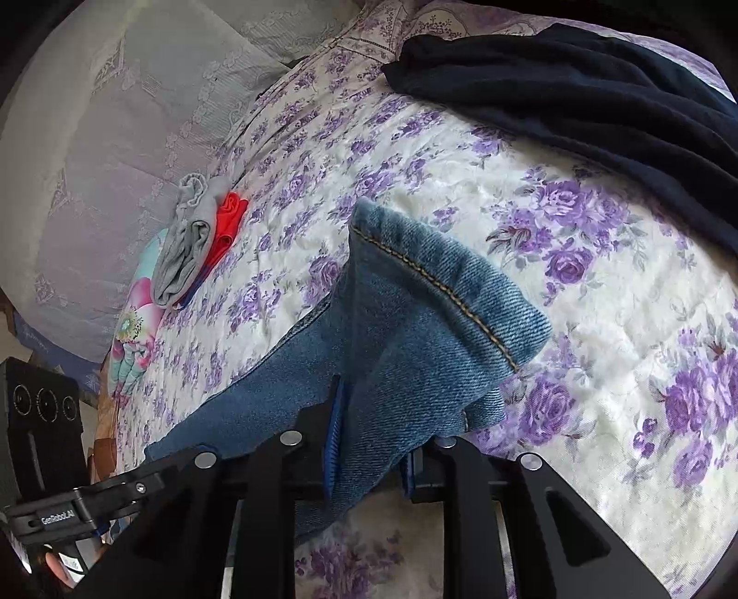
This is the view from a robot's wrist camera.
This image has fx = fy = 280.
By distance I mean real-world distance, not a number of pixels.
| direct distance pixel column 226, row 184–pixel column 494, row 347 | 58 centimetres |
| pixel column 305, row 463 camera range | 7 centimetres |
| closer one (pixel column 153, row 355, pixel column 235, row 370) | pixel column 235, row 370 |
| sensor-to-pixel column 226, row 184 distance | 47 centimetres |
